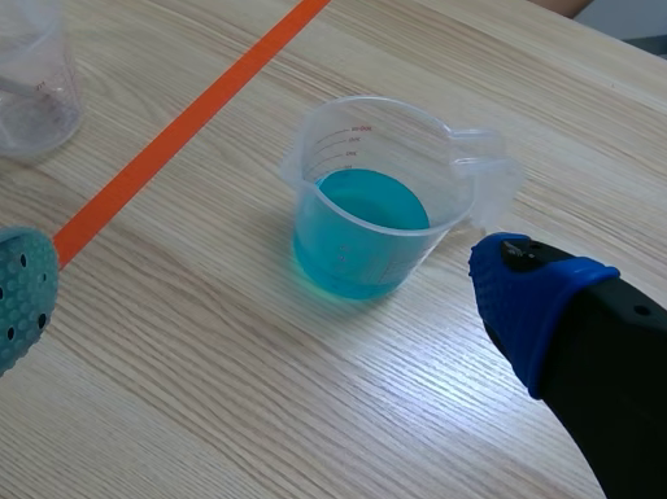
Prompt: How much distance separates the camera from the surface at (606, 401)?
A. 8.0cm
B. 14.9cm
C. 28.0cm
Response: A.

Prompt: Estimate how far from the lens the surface at (306, 463) is.
A. 38.7cm
B. 56.7cm
C. 26.4cm
Response: C.

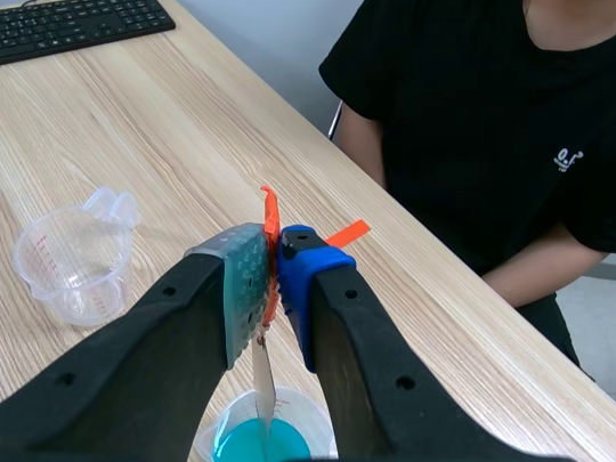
Prompt: How much distance separates the camera from the empty cup near (74, 258)?
A. 45.4cm
B. 21.5cm
Response: A.

Prompt: Estimate how far from the lens the surface at (316, 86) is.
A. 100.1cm
B. 173.8cm
C. 57.7cm
D. 33.2cm
Response: A.

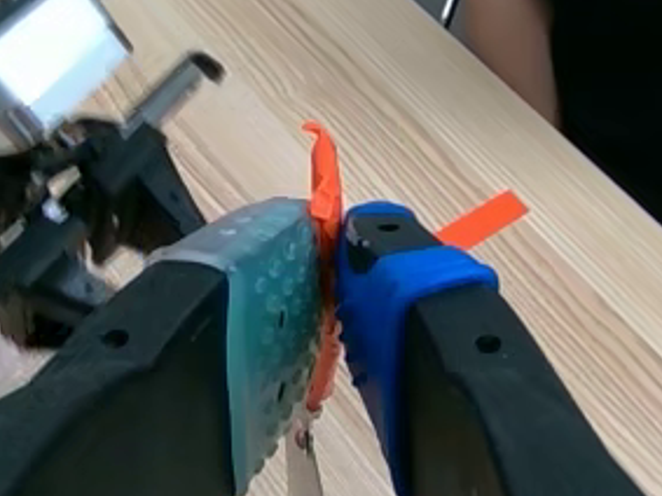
Prompt: How much distance separates the camera from the surface at (281, 92)?
A. 59.4cm
B. 89.3cm
Response: A.

Prompt: Estimate how far from the lens the surface at (136, 69) is.
A. 59.3cm
B. 122.8cm
Response: A.

